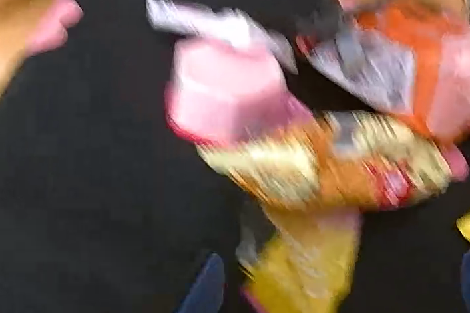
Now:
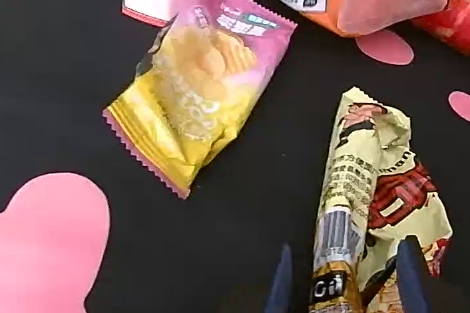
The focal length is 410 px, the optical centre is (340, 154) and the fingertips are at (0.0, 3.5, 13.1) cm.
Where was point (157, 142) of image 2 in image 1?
[295, 312]
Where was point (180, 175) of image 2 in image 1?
out of view
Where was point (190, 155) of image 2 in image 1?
out of view
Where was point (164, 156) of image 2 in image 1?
out of view
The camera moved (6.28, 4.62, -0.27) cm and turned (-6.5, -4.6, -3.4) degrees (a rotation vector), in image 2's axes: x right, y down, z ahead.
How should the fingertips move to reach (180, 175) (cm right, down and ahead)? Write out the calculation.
In image 1: out of view, so can't triangulate
Estimated depth: about 14.9 cm
Right of the camera: about -6.2 cm
Down from the camera: about 0.8 cm
From the fingertips = (right, down, depth) - fingertips = (-6.2, 0.8, 14.9) - (0.0, 3.5, 13.1) = (-6.2, -2.7, 1.8) cm
Between the fingers? no
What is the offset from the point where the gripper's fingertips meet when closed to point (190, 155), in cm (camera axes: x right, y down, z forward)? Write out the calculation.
In image 1: out of view, so can't triangulate
Estimated depth: about 15.5 cm
Right of the camera: about -6.0 cm
Down from the camera: about 0.1 cm
From the fingertips = (right, down, depth) - fingertips = (-6.0, 0.1, 15.5) - (0.0, 3.5, 13.1) = (-6.0, -3.4, 2.4) cm
Between the fingers? no
